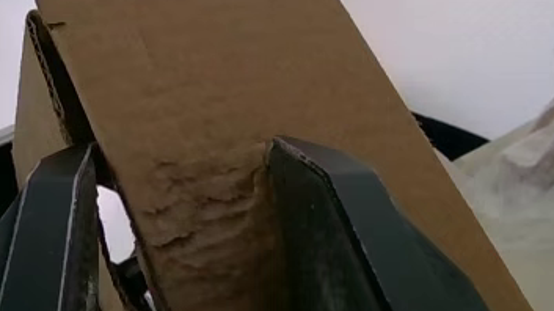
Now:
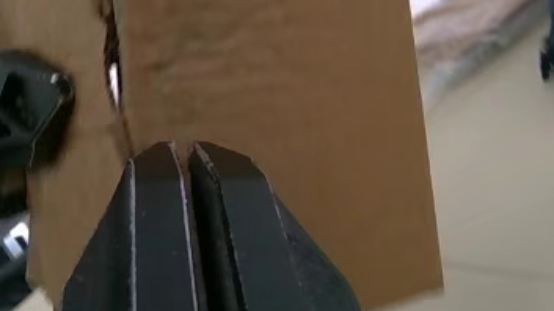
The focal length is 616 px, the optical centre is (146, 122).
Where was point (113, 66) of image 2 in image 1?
moved
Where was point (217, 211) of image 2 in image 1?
on the gripper
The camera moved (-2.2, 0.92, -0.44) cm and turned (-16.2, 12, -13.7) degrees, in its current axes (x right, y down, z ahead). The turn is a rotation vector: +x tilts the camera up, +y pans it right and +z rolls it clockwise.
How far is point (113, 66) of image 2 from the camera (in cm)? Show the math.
In image 1: it moved, so can't triangulate
Depth by eye: about 10.6 cm
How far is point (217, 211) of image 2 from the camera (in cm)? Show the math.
In image 1: it moves with the camera, so can't triangulate
Depth by eye: about 7.4 cm
